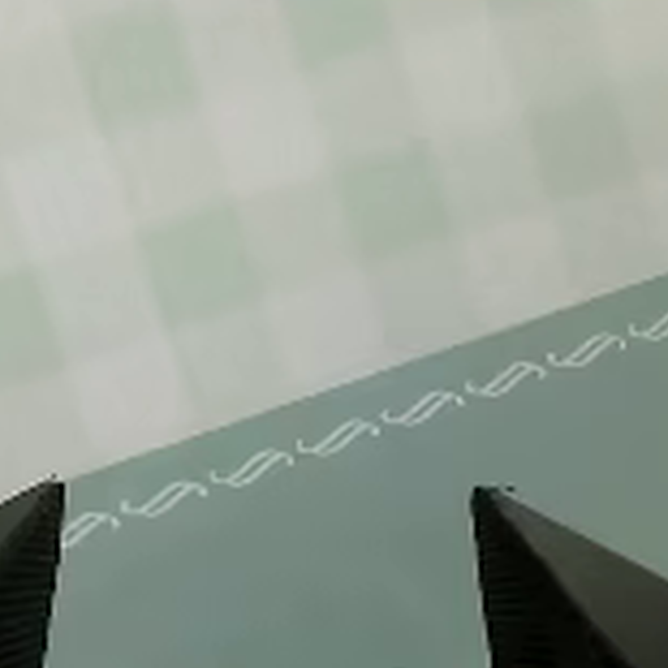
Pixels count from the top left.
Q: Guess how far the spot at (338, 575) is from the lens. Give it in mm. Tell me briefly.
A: The distance from the camera to the spot at (338, 575) is 392 mm.
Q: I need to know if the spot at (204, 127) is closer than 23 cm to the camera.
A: no
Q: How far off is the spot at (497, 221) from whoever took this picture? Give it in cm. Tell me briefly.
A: The spot at (497, 221) appears at a camera distance of 40.4 cm.
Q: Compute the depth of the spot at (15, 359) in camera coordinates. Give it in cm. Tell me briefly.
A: In this image, the depth of the spot at (15, 359) is roughly 37.2 cm.
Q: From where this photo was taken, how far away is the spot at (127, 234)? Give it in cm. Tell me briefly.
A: The spot at (127, 234) sits 37.9 cm from the camera.
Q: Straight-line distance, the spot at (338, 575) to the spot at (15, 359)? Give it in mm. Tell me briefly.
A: distance from the spot at (338, 575) to the spot at (15, 359) is roughly 145 mm
